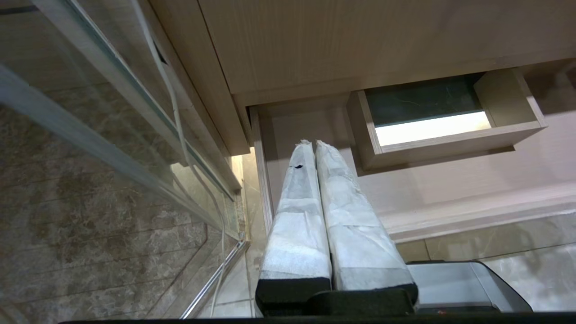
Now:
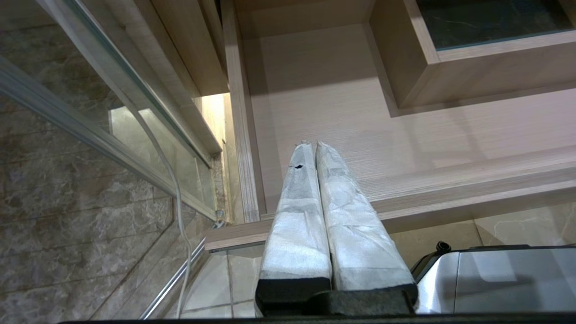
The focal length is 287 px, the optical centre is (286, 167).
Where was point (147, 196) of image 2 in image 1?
[187, 221]
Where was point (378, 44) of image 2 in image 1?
[352, 124]
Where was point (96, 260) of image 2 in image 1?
[152, 268]
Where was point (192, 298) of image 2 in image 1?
[222, 295]
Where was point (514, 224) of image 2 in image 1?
[451, 243]
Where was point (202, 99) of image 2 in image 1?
[231, 157]
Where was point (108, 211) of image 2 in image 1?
[159, 232]
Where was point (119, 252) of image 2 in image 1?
[168, 262]
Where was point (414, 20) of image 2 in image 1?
[368, 124]
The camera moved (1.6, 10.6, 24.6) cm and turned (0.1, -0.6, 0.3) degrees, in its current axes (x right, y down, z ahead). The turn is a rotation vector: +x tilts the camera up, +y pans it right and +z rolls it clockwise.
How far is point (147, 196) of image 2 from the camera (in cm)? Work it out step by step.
In image 1: (187, 221)
Lens distortion: small
With the camera's turn undone = (187, 221) rotated by (-0.1, 0.6, -0.3) degrees = (191, 222)
Parallax in x = 191 - 147 = 44 px
Pixels from centre = 191 - 286 = -95 px
Depth = (focal length * move right - pixels from centre * move ahead) / parallax = (287 * 1.6 - (-95) * 24.6) / 44 = (459.2 - (-2337)) / 44 = 2796.2 / 44 = 63.5 cm
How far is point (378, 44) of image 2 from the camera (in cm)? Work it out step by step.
In image 1: (352, 124)
Lens distortion: small
With the camera's turn undone = (352, 124) rotated by (-0.1, 0.6, -0.3) degrees = (355, 124)
Parallax in y = 124 - 44 = 80 px
Pixels from centre = 124 - 167 = -43 px
Depth = (focal length * move down - pixels from centre * move ahead) / parallax = (287 * 10.6 - (-43) * 24.6) / 80 = (3042.2 - (-1057.8)) / 80 = 4100 / 80 = 51.2 cm
